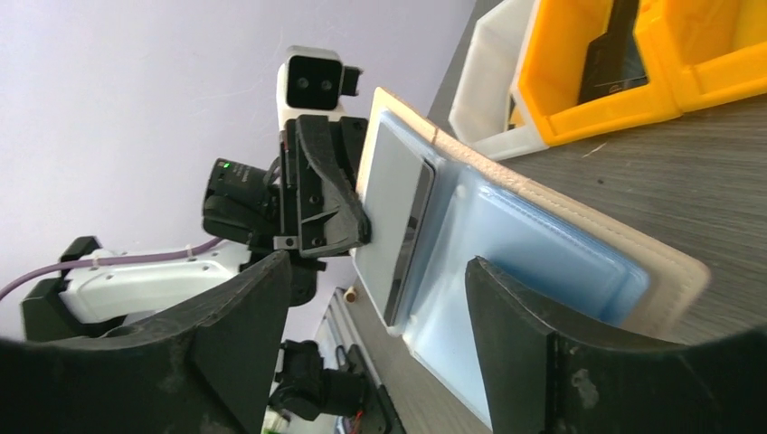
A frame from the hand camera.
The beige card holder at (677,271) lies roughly 9.4 cm from the fingertips.
